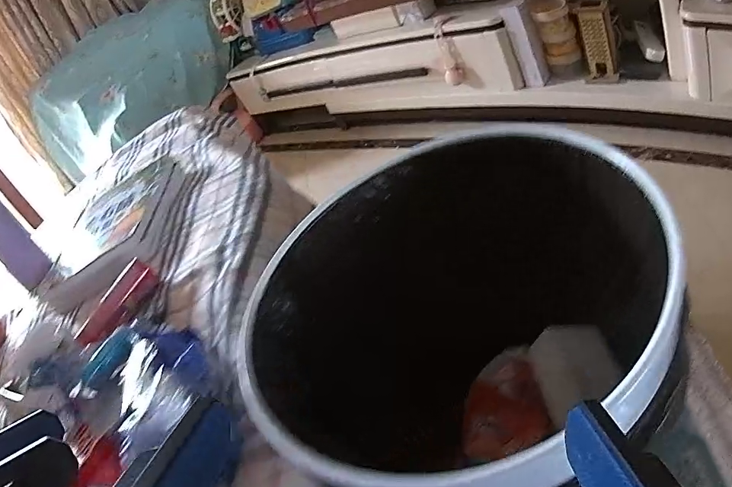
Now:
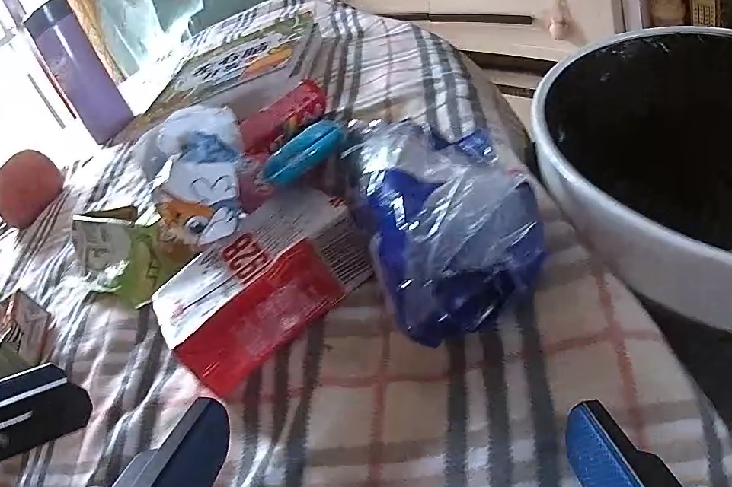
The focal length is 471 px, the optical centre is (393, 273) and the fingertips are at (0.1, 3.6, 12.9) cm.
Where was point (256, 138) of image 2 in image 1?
[106, 319]
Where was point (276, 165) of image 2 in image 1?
[87, 375]
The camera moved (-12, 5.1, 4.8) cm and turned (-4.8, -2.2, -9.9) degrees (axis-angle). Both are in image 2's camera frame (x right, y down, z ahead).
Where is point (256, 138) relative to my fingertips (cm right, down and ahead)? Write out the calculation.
Same point in image 1: (106, 319)
Lens distortion: too large to triangulate
Depth ≈ 26.5 cm
Right of the camera ≈ -8.2 cm
Down from the camera ≈ -8.1 cm
Offset = (right, down, depth) - fingertips = (-8.2, -8.1, 26.5) - (0.1, 3.6, 12.9) = (-8.3, -11.7, 13.6) cm
If I closed now, would that point be between the fingertips? no
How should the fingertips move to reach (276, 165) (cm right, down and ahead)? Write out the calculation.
Same point in image 1: (87, 375)
Lens distortion: too large to triangulate
Depth ≈ 18.4 cm
Right of the camera ≈ -4.7 cm
Down from the camera ≈ -4.4 cm
Offset = (right, down, depth) - fingertips = (-4.7, -4.4, 18.4) - (0.1, 3.6, 12.9) = (-4.8, -8.0, 5.5) cm
If I closed now, would that point be between the fingertips? no
